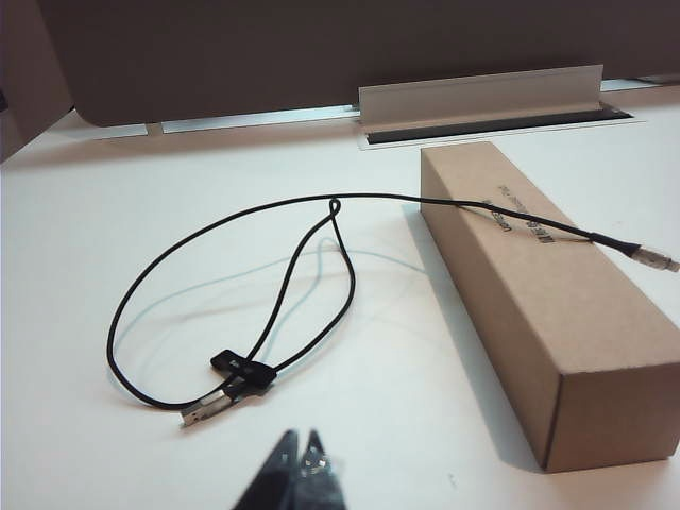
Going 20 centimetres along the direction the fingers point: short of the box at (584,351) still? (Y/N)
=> N
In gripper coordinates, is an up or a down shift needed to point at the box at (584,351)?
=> down
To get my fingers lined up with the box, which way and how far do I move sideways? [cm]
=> 11.4 centimetres to the right
